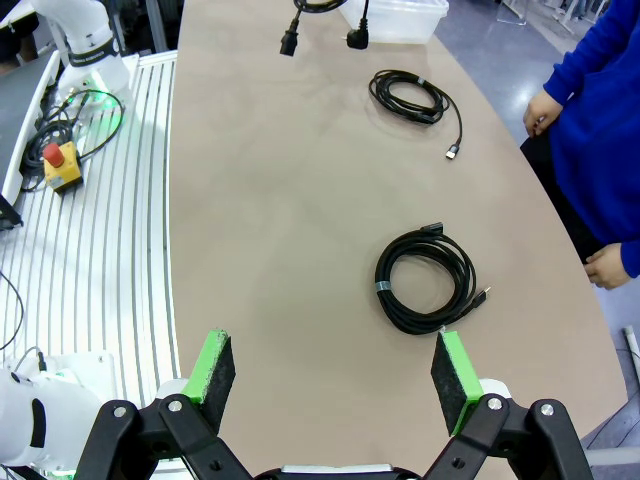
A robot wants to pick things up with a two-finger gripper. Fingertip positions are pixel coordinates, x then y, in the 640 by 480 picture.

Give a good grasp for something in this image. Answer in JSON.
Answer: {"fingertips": [[394, 234], [415, 263]]}

